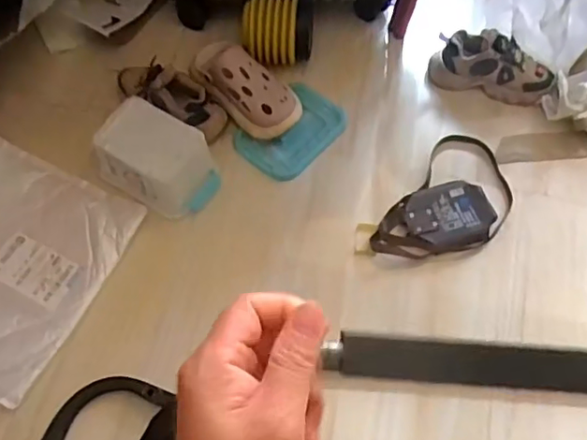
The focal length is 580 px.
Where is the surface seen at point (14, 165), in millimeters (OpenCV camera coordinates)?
(-440, -86, 912)

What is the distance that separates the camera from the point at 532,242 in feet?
2.866

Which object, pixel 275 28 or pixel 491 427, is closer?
pixel 491 427

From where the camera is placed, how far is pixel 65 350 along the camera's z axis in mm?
789

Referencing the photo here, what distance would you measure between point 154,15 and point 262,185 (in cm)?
41.9

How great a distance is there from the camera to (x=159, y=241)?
0.864 metres

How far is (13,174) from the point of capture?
2.980ft

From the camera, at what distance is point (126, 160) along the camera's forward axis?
0.847 m

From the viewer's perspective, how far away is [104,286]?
828 millimetres

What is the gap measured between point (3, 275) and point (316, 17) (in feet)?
2.326

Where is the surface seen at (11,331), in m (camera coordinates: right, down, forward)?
(-0.392, 0.156, 0.803)

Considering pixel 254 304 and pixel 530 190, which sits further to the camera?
pixel 530 190

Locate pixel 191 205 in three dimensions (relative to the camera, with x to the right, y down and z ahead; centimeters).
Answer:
(-15.6, -2.2, 88.7)

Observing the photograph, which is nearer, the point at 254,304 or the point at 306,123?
the point at 254,304

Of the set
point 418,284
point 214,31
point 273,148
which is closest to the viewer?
point 418,284

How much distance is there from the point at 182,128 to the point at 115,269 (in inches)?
8.93

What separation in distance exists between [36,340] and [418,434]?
1.743 ft

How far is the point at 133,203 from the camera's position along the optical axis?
0.897 meters

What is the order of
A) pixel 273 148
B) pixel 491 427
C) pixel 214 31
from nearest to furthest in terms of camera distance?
pixel 491 427, pixel 273 148, pixel 214 31

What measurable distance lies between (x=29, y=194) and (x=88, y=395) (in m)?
0.338

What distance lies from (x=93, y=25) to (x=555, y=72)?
0.801 meters

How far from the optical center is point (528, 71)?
3.202 feet

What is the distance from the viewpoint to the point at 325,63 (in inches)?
41.44
